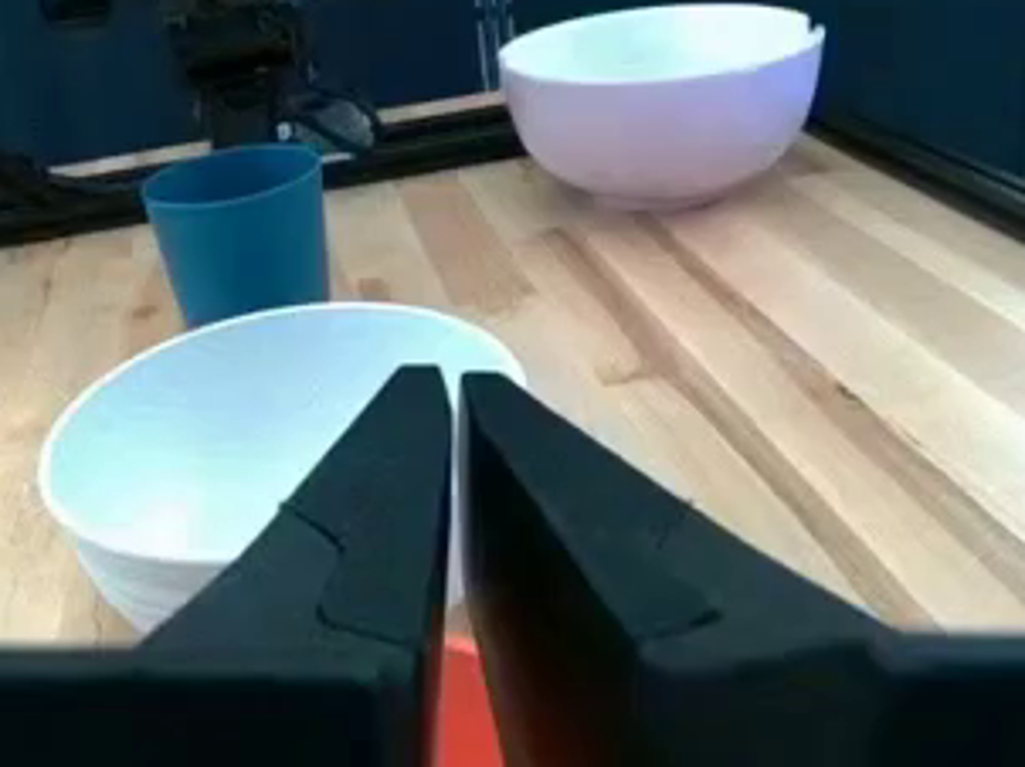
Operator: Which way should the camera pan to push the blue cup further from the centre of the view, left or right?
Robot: Right
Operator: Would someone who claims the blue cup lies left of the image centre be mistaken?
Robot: No
